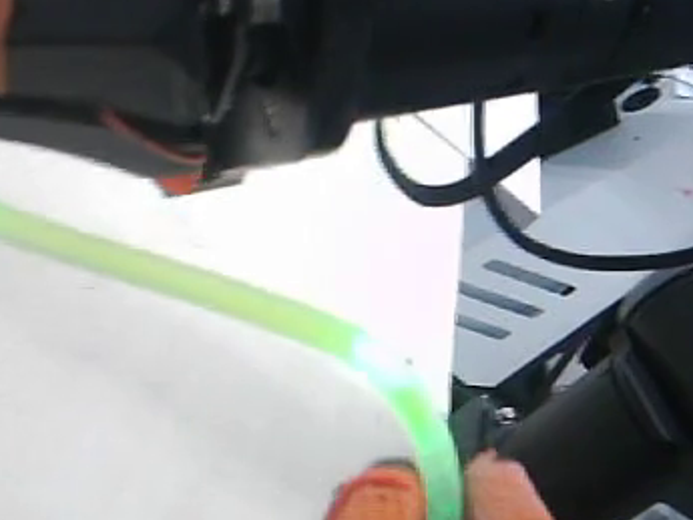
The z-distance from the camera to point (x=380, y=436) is 47.6 cm.
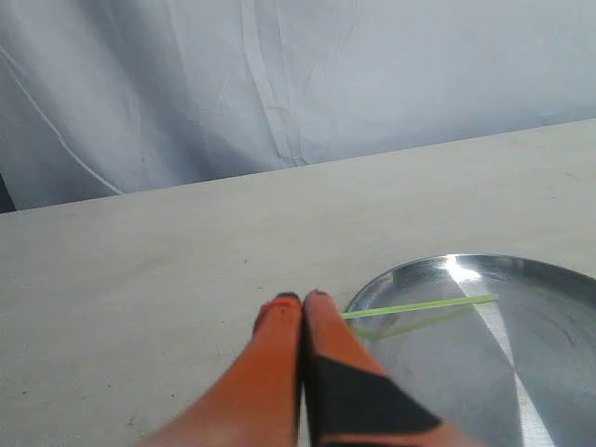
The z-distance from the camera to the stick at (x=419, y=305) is 39.7 cm.
